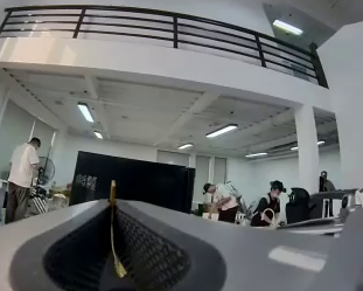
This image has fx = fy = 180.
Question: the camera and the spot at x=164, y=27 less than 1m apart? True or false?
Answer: false

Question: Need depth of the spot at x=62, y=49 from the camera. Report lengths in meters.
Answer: Along the camera's viewing axis, the spot at x=62, y=49 is 1.66m out.

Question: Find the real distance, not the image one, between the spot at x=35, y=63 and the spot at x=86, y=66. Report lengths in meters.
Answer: The straight-line distance between the spot at x=35, y=63 and the spot at x=86, y=66 is 0.74m.

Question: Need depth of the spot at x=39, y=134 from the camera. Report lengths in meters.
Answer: The depth of the spot at x=39, y=134 is 3.86m.

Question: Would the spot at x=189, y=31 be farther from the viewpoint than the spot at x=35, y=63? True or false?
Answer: true

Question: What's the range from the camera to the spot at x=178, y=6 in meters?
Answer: The estimated depth of the spot at x=178, y=6 from the camera is 2.61m.

